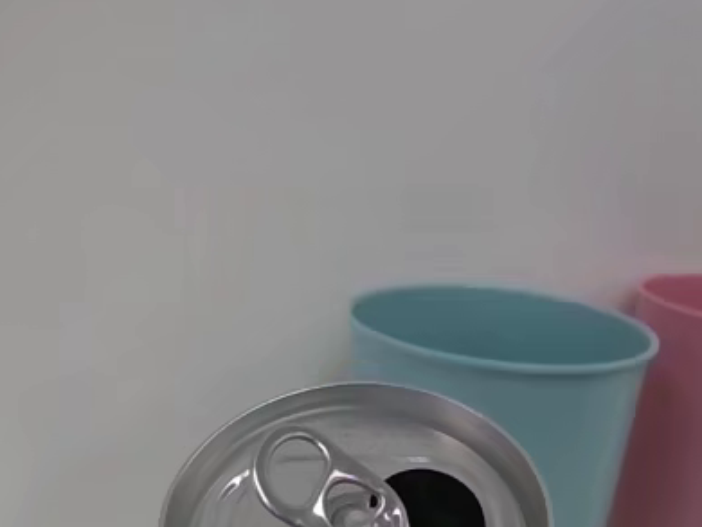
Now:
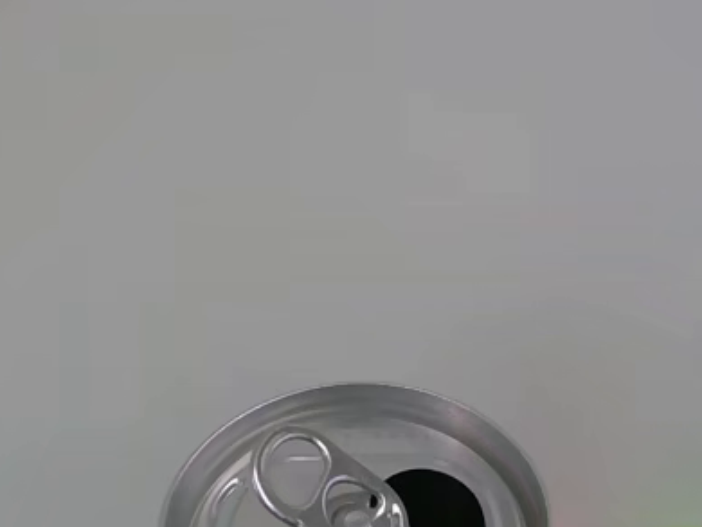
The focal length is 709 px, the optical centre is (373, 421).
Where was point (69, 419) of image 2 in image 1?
[254, 137]
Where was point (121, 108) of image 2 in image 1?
out of view
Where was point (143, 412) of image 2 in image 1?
[313, 130]
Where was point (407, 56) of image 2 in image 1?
out of view
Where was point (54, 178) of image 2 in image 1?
out of view
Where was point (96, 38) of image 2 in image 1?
out of view
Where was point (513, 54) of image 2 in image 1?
out of view
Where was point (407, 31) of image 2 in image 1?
out of view
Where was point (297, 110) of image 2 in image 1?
out of view
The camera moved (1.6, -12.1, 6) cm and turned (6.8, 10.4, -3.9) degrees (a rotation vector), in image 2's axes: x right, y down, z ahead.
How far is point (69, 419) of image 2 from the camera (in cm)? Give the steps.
Match in image 1: (254, 137)
Lens distortion: small
Corrected for the turn = (254, 137) rotated by (-6.8, -10.4, 3.9) degrees = (141, 209)
Shift in y = 209 - 419 = -210 px
Pixels from centre = 209 - 421 = -212 px
Depth = (focal length * move down - pixels from centre * move ahead) / shift = (709 * (-12.1) - (-212) * 6) / (-210) = (-8578.9 - (-1272)) / (-210) = -7306.9 / (-210) = 34.8 cm
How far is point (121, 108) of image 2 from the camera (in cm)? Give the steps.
Match in image 1: out of view, so can't triangulate
Depth ≈ 31.8 cm
